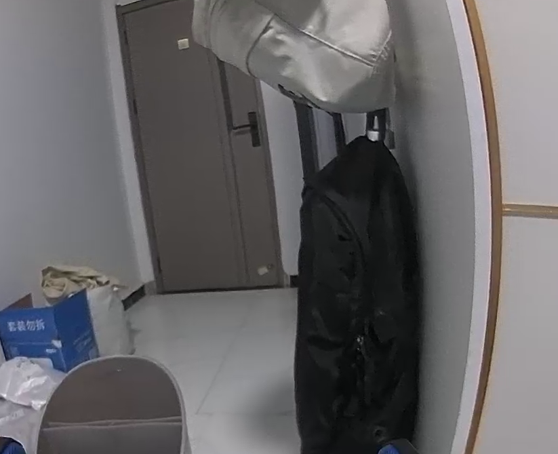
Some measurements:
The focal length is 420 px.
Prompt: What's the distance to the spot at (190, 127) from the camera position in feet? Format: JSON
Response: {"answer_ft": 8.3}

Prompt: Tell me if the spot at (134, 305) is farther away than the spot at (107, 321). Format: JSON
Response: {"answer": true}

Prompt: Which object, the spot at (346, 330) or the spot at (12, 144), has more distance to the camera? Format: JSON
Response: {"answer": "spot at (12, 144)"}

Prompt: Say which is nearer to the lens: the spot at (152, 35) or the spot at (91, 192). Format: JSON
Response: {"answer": "spot at (91, 192)"}

